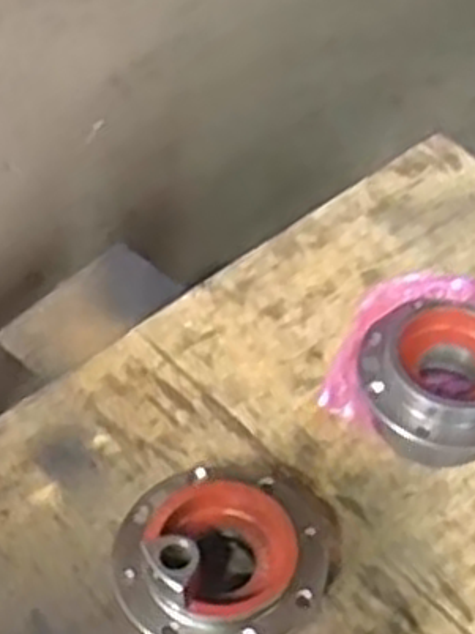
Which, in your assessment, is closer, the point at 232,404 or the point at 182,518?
the point at 182,518

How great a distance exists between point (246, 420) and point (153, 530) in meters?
0.223

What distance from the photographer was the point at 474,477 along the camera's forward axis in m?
1.084

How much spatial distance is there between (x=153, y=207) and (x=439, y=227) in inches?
30.13

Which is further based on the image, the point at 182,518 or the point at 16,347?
the point at 16,347

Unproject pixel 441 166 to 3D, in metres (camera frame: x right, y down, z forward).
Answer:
(0.251, -0.183, 1.398)

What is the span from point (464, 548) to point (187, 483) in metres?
0.281

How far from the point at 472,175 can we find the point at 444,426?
17.71 inches

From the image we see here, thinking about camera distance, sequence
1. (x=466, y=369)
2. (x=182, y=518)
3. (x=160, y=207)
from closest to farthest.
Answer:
(x=182, y=518)
(x=466, y=369)
(x=160, y=207)

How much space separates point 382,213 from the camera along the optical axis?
4.365 ft

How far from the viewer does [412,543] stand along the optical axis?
1.033m

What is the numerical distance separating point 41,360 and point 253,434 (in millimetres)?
260

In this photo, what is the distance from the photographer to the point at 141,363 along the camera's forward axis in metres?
1.175

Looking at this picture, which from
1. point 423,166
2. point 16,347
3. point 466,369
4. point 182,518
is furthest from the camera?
point 423,166

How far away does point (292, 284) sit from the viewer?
1251 millimetres

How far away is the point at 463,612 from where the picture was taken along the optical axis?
0.994 m

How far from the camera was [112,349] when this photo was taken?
1187 mm

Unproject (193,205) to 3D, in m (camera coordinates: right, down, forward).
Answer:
(-0.076, -0.190, 1.992)

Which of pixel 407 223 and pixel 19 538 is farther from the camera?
pixel 407 223

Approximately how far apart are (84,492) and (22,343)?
0.224 m

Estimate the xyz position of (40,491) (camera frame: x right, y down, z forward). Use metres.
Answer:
(-0.188, 0.166, 1.059)

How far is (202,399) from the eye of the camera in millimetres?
1143

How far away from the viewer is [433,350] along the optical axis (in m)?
1.113
